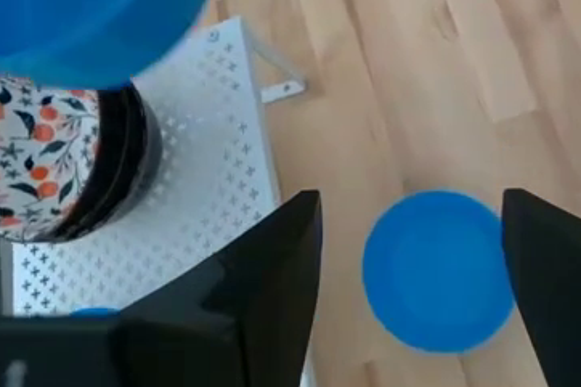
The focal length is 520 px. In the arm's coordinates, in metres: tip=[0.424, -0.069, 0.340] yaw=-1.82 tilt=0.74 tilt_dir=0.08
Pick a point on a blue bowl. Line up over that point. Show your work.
Blue bowl: pixel (437, 283)
Going straight down, the gripper lands at: (504, 289)
Gap right in the picture ≈ -0.054 m
Gap up in the picture ≈ 0.005 m
Picture right, in the arm's axes = (cos(yaw), sin(yaw)) = (cos(-1.82), sin(-1.82)) = (-0.247, -0.969)
Picture up, in the arm's axes = (-sin(yaw), cos(yaw)) = (0.969, -0.247)
Move = gap right * picture right + gap up * picture up = -0.054 * (-0.247, -0.969) + 0.005 * (0.969, -0.247) = (0.018, 0.051) m
Target = tip + move = (0.424, -0.069) + (0.018, 0.051) = (0.442, -0.018) m
Distance to move = sqrt(0.018^2 + 0.051^2) = 0.054 m
Lined up before the move (within 0.02 m)? 0.054 >= 0.02, so no
